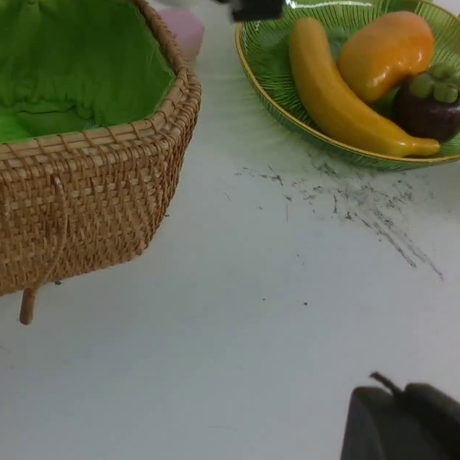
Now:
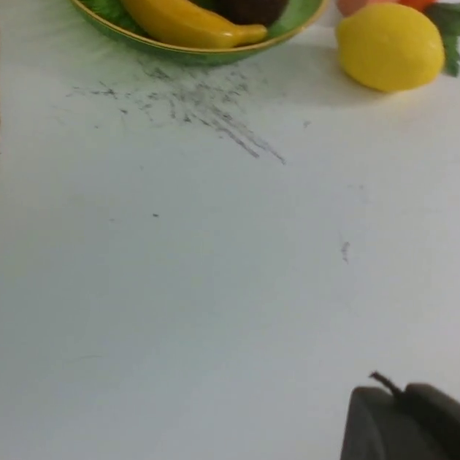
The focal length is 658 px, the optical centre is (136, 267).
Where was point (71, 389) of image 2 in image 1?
[201, 451]
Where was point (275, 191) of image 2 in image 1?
[428, 303]
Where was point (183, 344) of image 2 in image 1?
[315, 433]
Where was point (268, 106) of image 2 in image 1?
[431, 219]
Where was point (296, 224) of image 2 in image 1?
[445, 340]
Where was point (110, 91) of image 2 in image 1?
[278, 177]
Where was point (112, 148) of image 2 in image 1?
[272, 231]
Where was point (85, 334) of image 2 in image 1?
[221, 401]
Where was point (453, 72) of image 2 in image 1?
out of view
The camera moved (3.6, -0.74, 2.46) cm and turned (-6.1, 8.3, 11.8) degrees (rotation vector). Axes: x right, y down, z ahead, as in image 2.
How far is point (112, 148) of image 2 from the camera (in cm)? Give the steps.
Same point in image 1: (272, 231)
Lens distortion: small
With the camera's turn undone = (272, 231) rotated by (6.1, -8.3, -11.8) degrees = (159, 144)
Shift in x = 159 − 112 = 47 px
Pixels from centre = 159 − 136 = 23 px
Depth = (focal length × move right − pixels from centre × move ahead) ÷ shift = (658 × 3.6 − 23 × 2.46) ÷ 47 = (2368.8 − 56.58) ÷ 47 = 2312.22 ÷ 47 = 49.2 cm
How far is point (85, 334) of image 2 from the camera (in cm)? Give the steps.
Same point in image 1: (221, 401)
Lens distortion: small
With the camera's turn undone = (221, 401) rotated by (6.1, -8.3, -11.8) degrees = (143, 319)
Shift in x = 143 − 85 = 58 px
Pixels from centre = 143 − 136 = 7 px
Depth = (focal length × move right − pixels from centre × move ahead) ÷ shift = (658 × 3.6 − 7 × 2.46) ÷ 58 = (2368.8 − 17.22) ÷ 58 = 2351.58 ÷ 58 = 40.5 cm
